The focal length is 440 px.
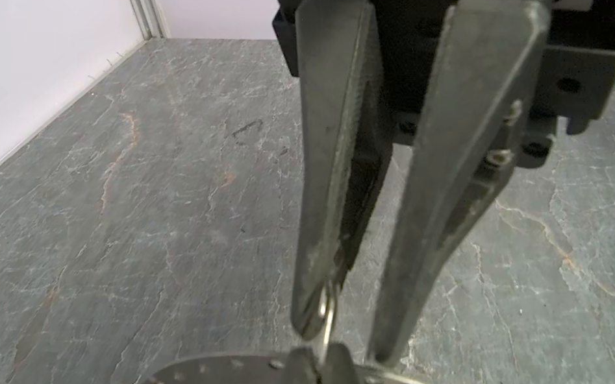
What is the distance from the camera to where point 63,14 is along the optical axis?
63.3 centimetres

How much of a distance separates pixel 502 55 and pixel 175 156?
45.6cm

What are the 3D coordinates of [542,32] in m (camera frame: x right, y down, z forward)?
(0.053, -0.034, 0.094)

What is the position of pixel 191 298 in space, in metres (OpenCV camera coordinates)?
(-0.094, 0.078, 0.370)

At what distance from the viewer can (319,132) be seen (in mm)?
108

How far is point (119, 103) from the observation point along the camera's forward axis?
0.607 meters

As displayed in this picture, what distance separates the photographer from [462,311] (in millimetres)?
331

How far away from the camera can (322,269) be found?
0.103 m

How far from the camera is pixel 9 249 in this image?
43.8 centimetres

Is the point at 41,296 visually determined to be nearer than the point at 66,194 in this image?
Yes

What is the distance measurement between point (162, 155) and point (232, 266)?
18.8cm

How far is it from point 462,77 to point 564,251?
31.2cm

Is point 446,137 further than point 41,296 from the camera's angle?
No

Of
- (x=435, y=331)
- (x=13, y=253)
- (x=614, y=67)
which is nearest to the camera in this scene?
(x=614, y=67)

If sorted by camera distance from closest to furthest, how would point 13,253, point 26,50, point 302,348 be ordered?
1. point 302,348
2. point 13,253
3. point 26,50

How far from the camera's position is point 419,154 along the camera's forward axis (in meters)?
0.099

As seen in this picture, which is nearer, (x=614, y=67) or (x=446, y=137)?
(x=446, y=137)

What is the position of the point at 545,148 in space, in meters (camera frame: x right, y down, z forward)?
(0.076, -0.014, 0.139)

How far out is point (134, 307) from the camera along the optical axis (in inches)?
14.67

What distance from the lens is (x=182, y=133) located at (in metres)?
0.535

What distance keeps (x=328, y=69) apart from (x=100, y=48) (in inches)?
28.38

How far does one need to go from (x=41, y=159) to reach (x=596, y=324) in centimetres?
58.0

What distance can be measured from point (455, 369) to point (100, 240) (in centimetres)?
32.7
